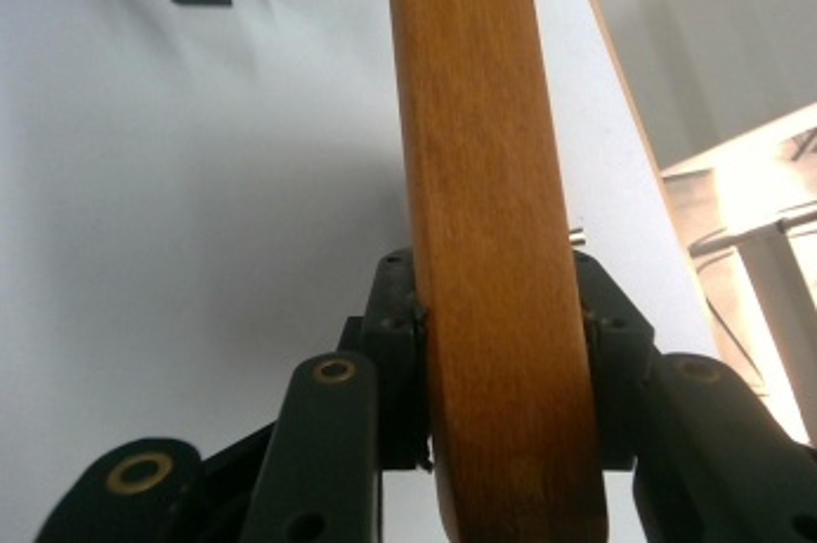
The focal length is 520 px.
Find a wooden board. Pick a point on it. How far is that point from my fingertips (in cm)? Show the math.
Where the fingertips would meet: at (481, 289), depth ≈ 11.2 cm
Wooden board: at (508, 383), depth ≈ 7.6 cm
Ahead = object depth − fingertip depth = 7.6 − 11.2 = -3.6 cm
Right of the fingertips ≈ 0.1 cm
Down from the fingertips ≈ 1.2 cm
Straight-line distance = √(ahead² + right² + down²) = √((-3.6)² + 0.1² + 1.2²) = 3.8 cm
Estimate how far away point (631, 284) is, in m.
0.356
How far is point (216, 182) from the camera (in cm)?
18.7
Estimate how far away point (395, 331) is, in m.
0.078
